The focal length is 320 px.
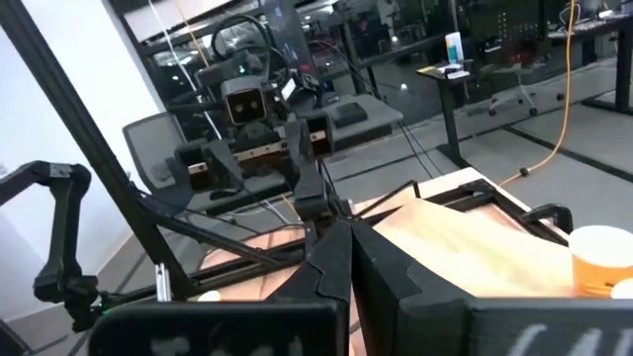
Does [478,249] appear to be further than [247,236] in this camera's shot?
No

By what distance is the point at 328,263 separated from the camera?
0.237 feet

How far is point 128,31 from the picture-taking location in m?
3.201

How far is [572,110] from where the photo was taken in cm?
292.4

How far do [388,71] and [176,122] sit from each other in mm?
2277

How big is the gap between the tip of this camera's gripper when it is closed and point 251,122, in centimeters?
29.3

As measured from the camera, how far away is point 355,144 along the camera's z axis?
1.025m

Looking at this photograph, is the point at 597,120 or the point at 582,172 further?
the point at 597,120

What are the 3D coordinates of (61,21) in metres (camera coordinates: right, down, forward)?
(-2.124, -1.275, 2.580)

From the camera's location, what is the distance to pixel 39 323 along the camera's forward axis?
242.6cm

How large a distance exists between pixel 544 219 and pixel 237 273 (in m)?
0.639

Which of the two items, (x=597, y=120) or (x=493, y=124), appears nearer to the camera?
(x=597, y=120)

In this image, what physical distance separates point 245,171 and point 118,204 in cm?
41.5

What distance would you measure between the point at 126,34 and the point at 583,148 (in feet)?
13.673

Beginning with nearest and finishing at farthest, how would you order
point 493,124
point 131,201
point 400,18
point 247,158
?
point 247,158 < point 131,201 < point 493,124 < point 400,18

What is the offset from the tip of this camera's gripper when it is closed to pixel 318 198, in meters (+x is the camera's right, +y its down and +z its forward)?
(-0.018, 0.023, 0.549)

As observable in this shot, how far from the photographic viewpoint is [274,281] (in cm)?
68.9

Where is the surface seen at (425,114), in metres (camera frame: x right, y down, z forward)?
(1.200, -0.743, 3.725)

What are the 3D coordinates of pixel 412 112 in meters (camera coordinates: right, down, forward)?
(1.047, -0.763, 3.714)

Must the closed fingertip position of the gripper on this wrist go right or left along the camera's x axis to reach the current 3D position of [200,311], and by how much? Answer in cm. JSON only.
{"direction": "left", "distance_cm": 2.4}

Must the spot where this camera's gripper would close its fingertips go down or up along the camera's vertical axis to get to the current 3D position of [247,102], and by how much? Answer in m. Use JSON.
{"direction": "up", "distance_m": 0.107}

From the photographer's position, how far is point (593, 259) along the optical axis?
24.8 cm

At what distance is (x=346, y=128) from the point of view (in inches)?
41.45

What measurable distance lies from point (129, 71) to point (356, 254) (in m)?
3.791

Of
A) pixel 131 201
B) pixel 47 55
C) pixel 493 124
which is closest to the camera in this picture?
pixel 47 55

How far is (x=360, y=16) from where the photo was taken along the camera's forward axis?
343.3 cm

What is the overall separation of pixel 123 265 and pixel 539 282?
332.4 cm
